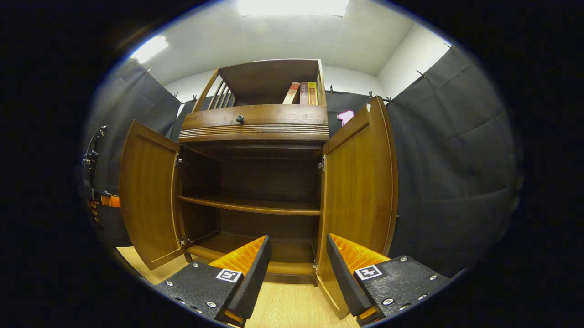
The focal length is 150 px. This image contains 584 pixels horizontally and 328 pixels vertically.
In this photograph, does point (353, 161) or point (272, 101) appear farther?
point (272, 101)

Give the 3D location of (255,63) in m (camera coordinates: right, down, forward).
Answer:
(-0.215, -0.665, 0.597)

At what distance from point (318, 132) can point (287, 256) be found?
65.4cm

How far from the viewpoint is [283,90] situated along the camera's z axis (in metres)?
0.874

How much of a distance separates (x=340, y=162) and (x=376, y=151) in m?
0.144

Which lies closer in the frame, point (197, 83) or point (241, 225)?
point (241, 225)

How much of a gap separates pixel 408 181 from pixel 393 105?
79.5cm

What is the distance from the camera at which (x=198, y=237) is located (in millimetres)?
562

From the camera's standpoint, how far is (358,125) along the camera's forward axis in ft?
0.740

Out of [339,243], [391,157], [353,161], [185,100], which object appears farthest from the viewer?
[185,100]

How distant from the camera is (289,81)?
770 millimetres

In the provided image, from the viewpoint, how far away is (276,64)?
0.616m

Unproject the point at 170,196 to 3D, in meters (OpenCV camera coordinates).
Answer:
(-0.476, 0.126, 0.406)

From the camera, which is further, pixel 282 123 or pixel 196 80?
pixel 196 80

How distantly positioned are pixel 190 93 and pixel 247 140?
2.202 meters

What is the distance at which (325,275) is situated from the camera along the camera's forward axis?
0.307m

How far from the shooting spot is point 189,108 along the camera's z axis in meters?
1.052

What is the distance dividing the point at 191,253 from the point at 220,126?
625mm

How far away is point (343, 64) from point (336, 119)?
1.787 meters

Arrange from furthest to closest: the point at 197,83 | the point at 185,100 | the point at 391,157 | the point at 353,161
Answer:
the point at 197,83 → the point at 185,100 → the point at 353,161 → the point at 391,157

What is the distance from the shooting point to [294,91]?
2.213 feet

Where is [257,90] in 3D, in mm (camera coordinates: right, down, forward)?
(-255, -615, 878)

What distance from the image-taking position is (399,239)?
698 mm
